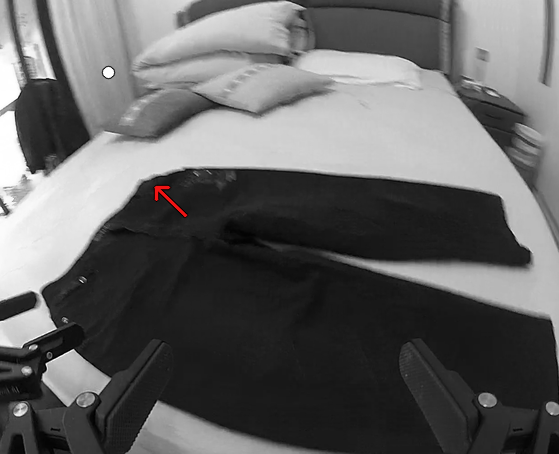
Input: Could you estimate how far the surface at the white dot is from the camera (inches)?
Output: 66.8 inches.
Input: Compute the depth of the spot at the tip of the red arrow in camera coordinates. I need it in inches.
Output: 19.9 inches.
